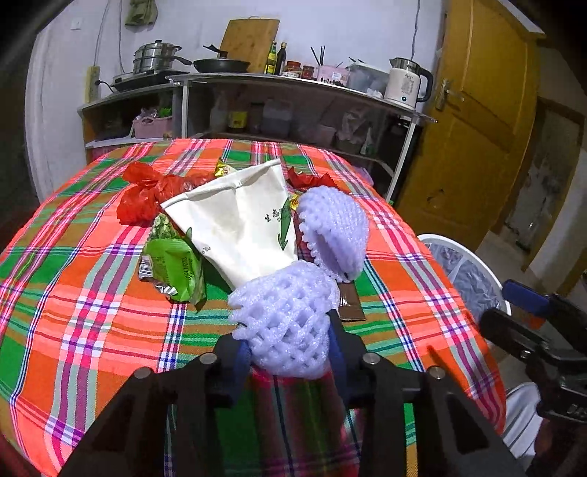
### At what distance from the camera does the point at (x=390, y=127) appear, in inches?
42.0

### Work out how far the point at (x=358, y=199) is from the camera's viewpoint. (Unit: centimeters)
32.0

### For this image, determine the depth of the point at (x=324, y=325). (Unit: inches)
4.1

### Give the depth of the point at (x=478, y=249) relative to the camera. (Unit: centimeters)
142.2

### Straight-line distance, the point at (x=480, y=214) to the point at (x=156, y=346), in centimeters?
166.8

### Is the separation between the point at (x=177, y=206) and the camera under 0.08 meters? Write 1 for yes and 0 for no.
0

